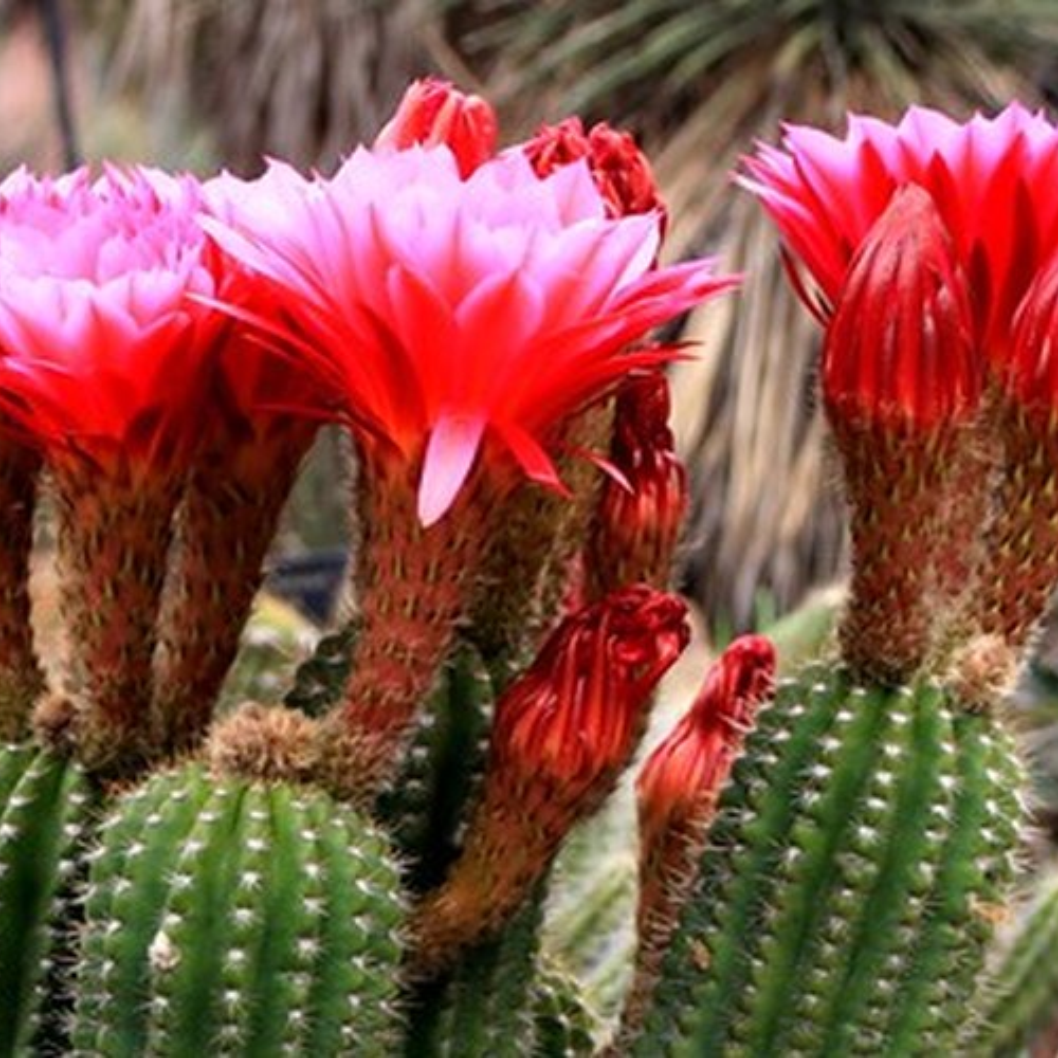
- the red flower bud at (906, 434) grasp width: 3 cm
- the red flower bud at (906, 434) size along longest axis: 10 cm
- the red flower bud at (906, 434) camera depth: 86 cm
